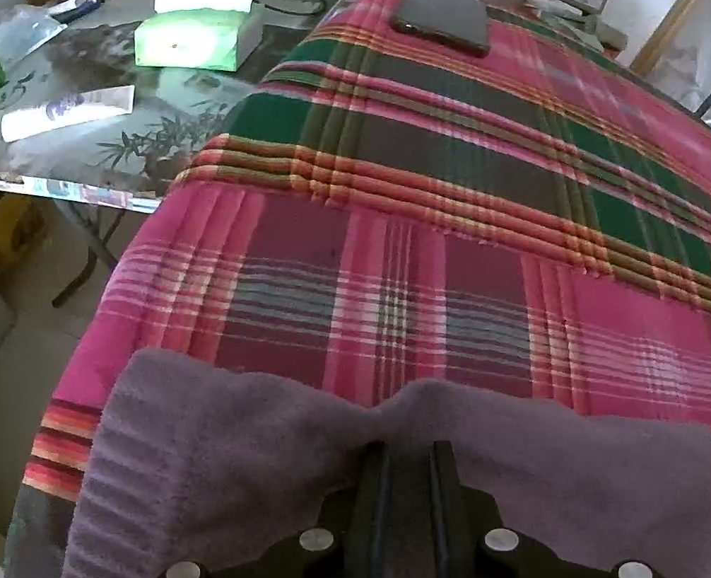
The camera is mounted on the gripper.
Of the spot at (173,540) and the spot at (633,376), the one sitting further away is the spot at (633,376).
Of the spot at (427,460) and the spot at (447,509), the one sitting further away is the spot at (427,460).
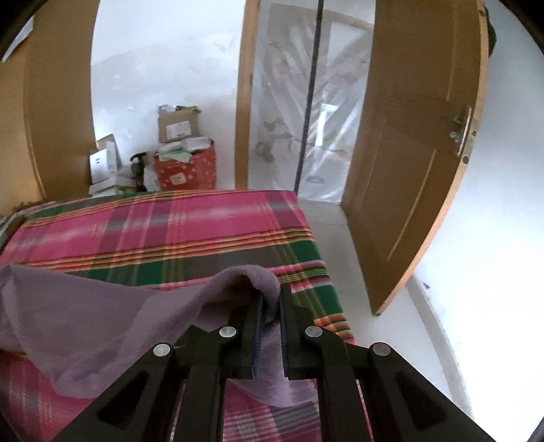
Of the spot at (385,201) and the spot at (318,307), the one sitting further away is the spot at (385,201).
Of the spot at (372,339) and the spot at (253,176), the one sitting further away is the spot at (253,176).
